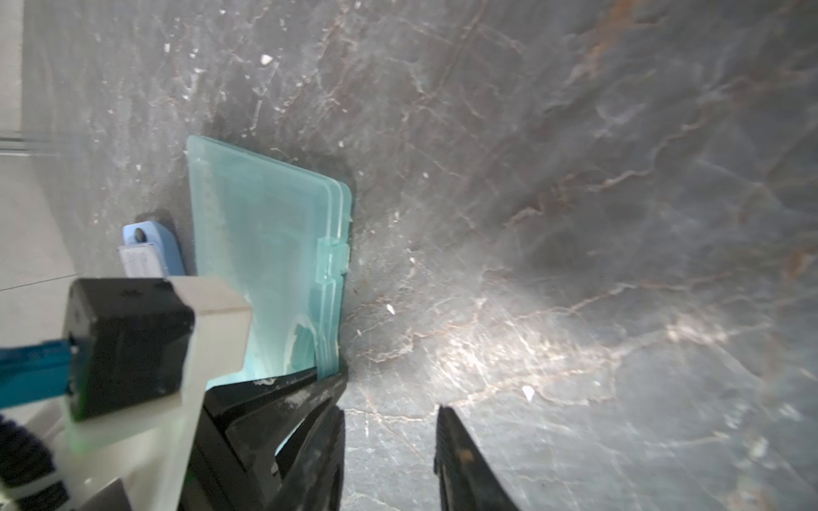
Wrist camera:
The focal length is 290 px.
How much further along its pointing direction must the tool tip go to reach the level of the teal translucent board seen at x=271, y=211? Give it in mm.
132 mm

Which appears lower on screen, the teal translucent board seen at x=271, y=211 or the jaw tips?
the jaw tips

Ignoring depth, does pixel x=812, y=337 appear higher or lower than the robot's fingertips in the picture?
higher

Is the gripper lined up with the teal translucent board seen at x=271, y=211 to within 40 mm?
nope

